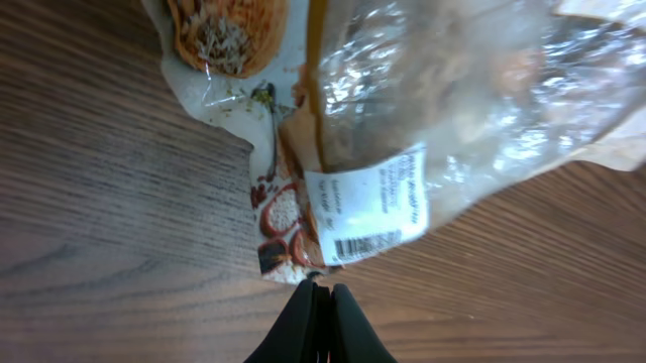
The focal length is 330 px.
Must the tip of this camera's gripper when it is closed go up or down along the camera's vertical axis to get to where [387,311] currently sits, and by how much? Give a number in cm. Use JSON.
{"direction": "down", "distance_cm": 4.1}

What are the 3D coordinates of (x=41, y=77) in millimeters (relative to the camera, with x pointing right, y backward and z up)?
(-86, -98, 32)

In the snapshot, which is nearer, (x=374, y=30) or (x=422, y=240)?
(x=374, y=30)

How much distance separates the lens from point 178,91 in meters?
0.11

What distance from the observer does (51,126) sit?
0.11 metres

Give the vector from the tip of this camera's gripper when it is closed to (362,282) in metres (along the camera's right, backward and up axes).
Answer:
(0.021, -0.079, -0.020)

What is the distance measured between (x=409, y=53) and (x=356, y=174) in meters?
0.04

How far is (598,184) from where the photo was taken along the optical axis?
0.585 ft

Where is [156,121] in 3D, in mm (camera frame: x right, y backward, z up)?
(-57, -112, 21)

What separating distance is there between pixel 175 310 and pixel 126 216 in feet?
0.18

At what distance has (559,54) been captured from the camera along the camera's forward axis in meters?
0.12

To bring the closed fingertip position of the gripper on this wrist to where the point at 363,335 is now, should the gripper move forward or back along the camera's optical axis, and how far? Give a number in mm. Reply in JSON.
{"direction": "back", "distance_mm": 32}

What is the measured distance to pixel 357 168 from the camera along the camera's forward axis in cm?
9.9

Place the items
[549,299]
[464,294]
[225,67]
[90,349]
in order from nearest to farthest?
[225,67], [90,349], [464,294], [549,299]

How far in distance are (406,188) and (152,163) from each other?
0.09 m

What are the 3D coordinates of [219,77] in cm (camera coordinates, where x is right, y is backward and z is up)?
(-3.1, -9.8, 3.2)

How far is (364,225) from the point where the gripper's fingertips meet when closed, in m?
0.03

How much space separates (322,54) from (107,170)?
0.283 feet

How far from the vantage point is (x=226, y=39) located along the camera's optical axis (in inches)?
3.69

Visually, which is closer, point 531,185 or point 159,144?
point 159,144

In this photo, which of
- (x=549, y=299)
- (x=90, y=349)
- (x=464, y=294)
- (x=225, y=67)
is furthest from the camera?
(x=549, y=299)

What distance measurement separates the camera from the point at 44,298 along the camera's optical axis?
0.14 m

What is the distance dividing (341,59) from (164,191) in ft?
0.27

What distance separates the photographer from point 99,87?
10.3cm

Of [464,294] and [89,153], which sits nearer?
[89,153]

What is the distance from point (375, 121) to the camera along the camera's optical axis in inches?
4.03

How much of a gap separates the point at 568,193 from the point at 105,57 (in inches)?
8.62
